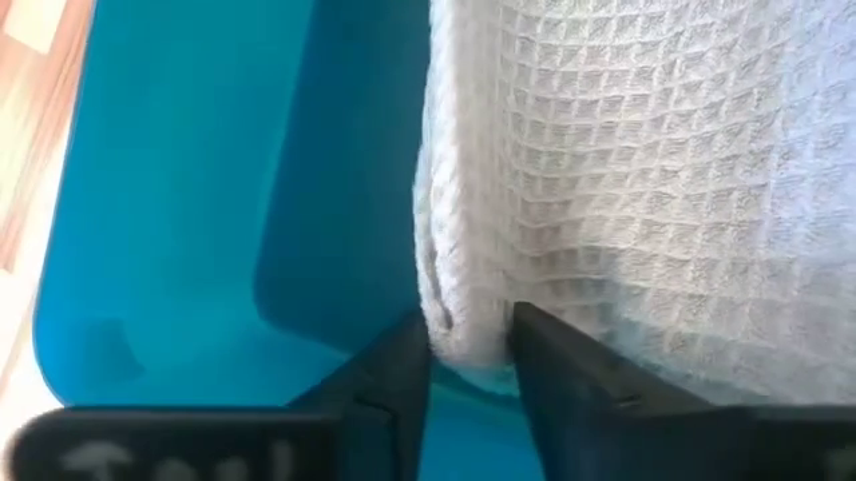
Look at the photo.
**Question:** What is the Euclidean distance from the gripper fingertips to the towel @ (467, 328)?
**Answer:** Close to 0.014 metres.

